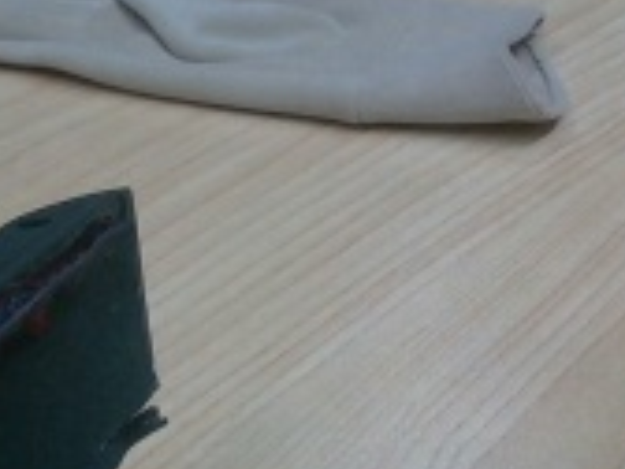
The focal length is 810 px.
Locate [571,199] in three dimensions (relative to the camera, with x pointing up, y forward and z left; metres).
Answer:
(0.010, 0.216, -0.071)

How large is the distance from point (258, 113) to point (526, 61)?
91mm

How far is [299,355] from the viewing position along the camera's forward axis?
0.181 meters

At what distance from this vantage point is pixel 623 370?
0.547 ft

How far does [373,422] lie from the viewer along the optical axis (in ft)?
0.538

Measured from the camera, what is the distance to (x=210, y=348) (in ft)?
0.611

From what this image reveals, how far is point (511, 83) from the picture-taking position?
0.241 meters

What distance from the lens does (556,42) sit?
0.954 feet

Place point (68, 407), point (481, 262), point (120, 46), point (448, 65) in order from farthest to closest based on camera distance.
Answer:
1. point (120, 46)
2. point (448, 65)
3. point (481, 262)
4. point (68, 407)

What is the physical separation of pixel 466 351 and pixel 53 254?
0.372 ft

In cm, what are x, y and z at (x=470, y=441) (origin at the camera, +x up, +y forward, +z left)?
(-4.1, 15.8, -3.1)

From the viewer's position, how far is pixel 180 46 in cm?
27.9

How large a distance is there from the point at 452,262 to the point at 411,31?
0.367 ft

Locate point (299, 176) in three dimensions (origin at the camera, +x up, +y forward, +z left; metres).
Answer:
(0.017, 0.236, 0.003)

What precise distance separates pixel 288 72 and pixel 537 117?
3.21 inches

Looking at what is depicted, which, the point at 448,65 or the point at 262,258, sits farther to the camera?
the point at 448,65

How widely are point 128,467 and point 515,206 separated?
116mm

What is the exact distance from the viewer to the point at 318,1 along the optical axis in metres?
0.306

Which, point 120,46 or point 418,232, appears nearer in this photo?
point 418,232

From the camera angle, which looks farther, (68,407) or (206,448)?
(206,448)

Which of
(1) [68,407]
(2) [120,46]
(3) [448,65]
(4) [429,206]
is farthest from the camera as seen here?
(2) [120,46]

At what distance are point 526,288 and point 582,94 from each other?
100 millimetres

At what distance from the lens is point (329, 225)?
217 mm
